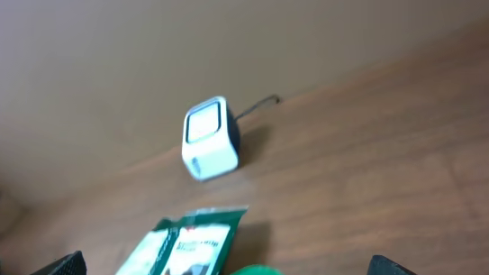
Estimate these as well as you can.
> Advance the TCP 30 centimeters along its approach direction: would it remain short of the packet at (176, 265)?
nope
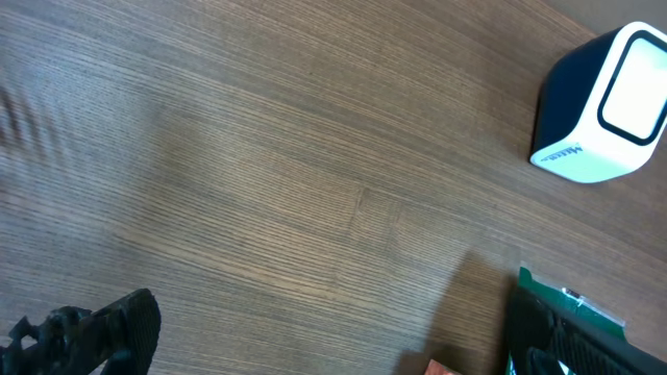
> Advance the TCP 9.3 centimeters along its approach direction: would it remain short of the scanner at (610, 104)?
yep
